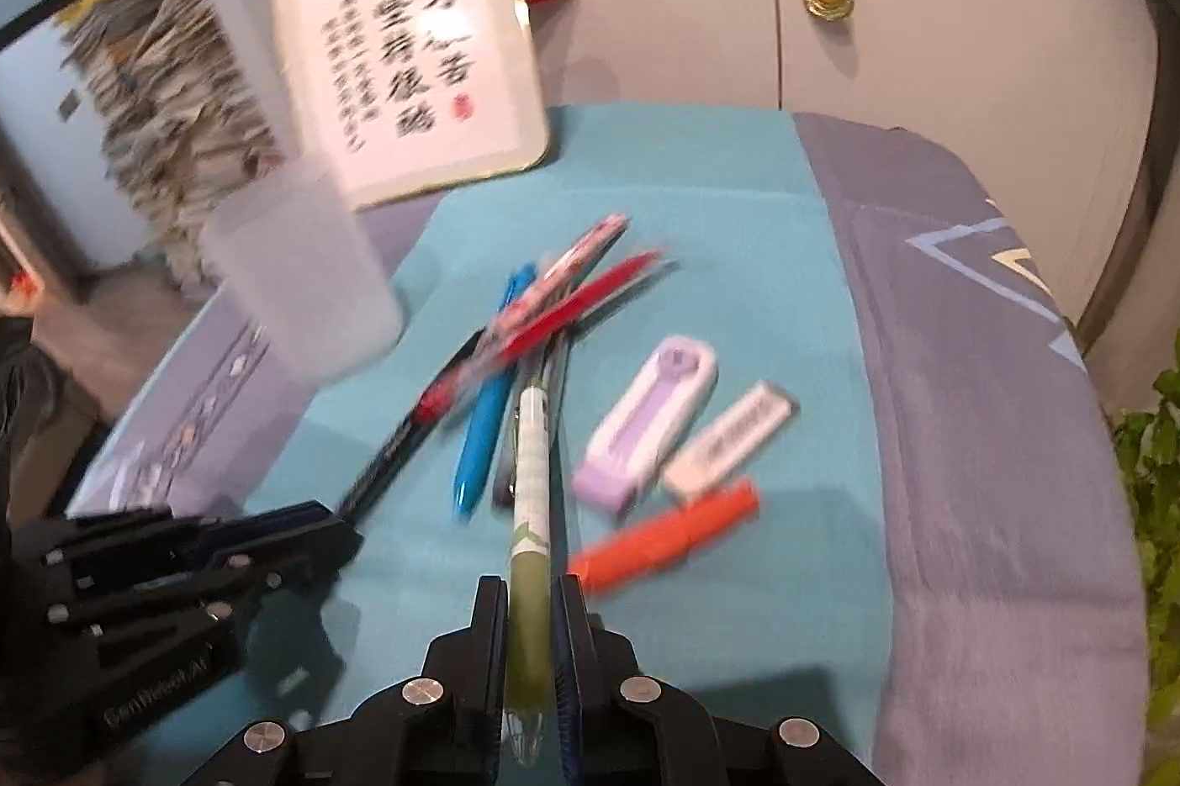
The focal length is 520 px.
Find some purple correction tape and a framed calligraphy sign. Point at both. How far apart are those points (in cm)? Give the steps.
Purple correction tape: pixel (649, 413), depth: about 17.7 cm
Framed calligraphy sign: pixel (414, 51), depth: about 28.4 cm
Difference in the image plane: about 30.5 cm
Depth difference = 28.4 - 17.7 = 10.7 cm
Total distance = sqrt(difference in the image plane^2 + depth difference^2) = sqrt(30.5^2 + 10.7^2) = 32.3 cm
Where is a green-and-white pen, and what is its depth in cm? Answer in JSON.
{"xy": [533, 472], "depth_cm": 15.8}
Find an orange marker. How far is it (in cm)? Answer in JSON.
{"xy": [666, 539], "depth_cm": 15.3}
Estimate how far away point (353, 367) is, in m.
0.242
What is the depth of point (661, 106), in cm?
37.1
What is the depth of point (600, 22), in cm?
44.9
